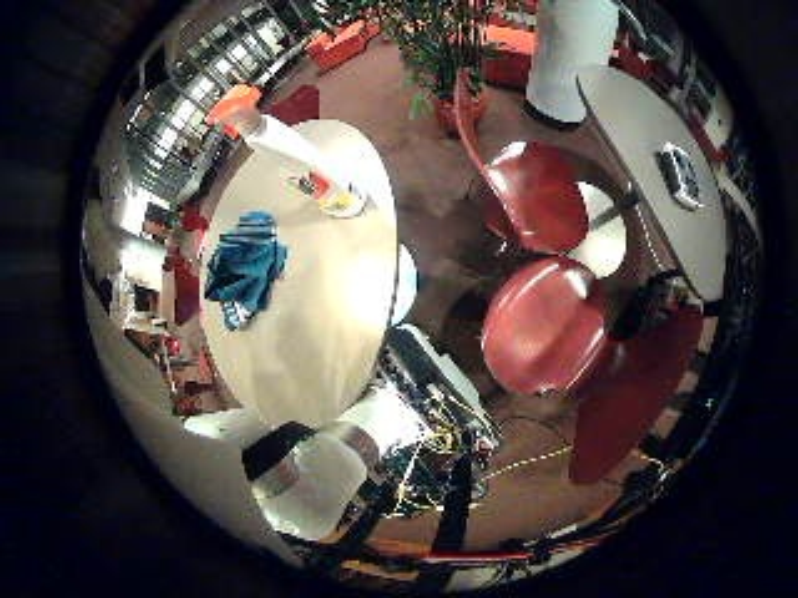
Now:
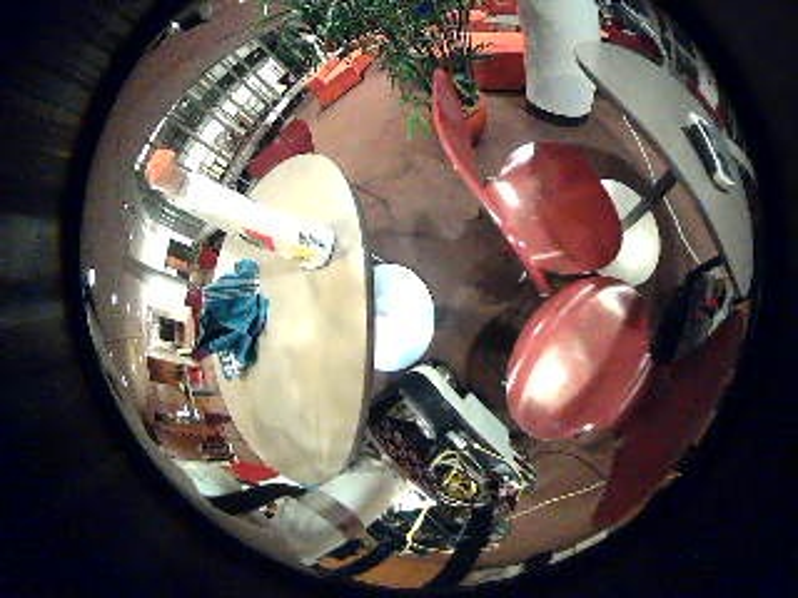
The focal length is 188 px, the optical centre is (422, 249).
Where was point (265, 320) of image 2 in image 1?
[282, 266]
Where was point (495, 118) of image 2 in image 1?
[494, 111]
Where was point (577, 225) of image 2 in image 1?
[551, 215]
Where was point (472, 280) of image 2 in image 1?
[453, 254]
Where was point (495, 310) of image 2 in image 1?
[471, 282]
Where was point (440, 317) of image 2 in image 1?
[422, 284]
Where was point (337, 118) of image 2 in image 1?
[336, 87]
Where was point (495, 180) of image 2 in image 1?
[487, 167]
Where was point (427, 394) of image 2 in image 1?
[411, 349]
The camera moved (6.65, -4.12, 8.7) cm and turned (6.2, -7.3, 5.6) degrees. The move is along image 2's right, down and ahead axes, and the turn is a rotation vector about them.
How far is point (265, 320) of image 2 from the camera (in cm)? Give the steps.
In image 1: (282, 266)
Lens distortion: too large to triangulate
Depth ≈ 29.5 cm
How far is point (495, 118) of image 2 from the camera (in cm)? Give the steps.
In image 1: (494, 111)
Lens distortion: too large to triangulate
Depth ≈ 119.9 cm
